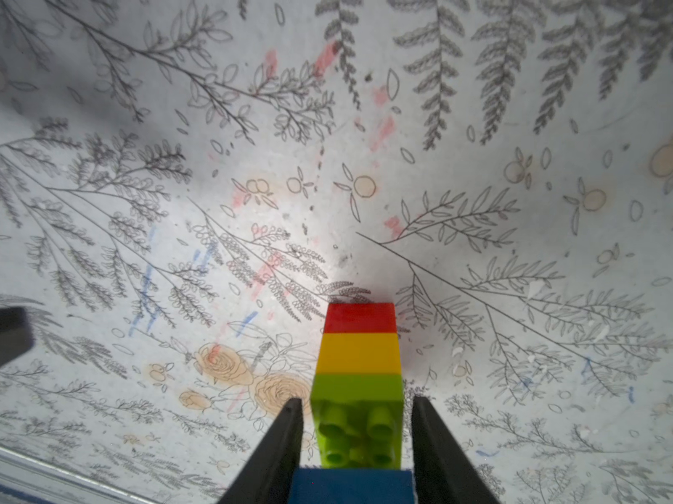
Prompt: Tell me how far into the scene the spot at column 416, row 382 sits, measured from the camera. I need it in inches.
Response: 6.1 inches.

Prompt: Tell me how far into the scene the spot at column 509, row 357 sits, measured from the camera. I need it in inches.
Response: 5.5 inches.

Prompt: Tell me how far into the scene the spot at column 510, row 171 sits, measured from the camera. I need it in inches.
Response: 4.0 inches.

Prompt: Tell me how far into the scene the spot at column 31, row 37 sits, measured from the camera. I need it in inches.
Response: 4.0 inches.

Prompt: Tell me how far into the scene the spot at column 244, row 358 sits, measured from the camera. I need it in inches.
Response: 6.3 inches.

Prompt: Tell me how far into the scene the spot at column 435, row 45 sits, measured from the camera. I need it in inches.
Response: 3.4 inches.

